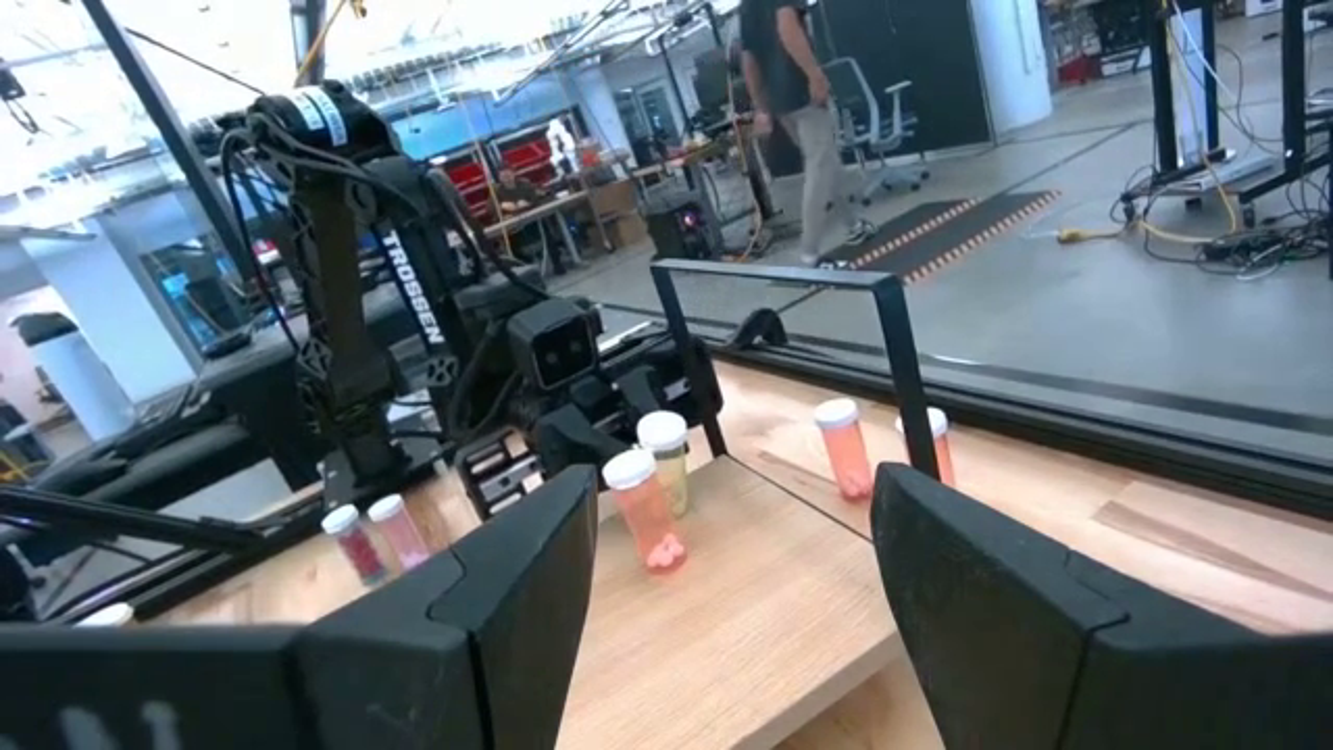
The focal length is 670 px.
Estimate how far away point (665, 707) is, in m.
0.28
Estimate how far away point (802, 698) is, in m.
0.26
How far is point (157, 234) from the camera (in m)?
4.43
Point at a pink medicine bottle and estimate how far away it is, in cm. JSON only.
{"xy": [650, 496], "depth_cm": 36.6}
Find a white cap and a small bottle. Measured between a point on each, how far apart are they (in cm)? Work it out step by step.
White cap: at (663, 430), depth ≈ 40.8 cm
Small bottle: at (836, 413), depth ≈ 38.1 cm
Gap in the image plane ≈ 9.9 cm
Depth gap = 40.8 - 38.1 = 2.7 cm
Straight-line distance = √(gap in the image plane² + depth gap²) = √(9.9² + 2.7²) = 10.3 cm
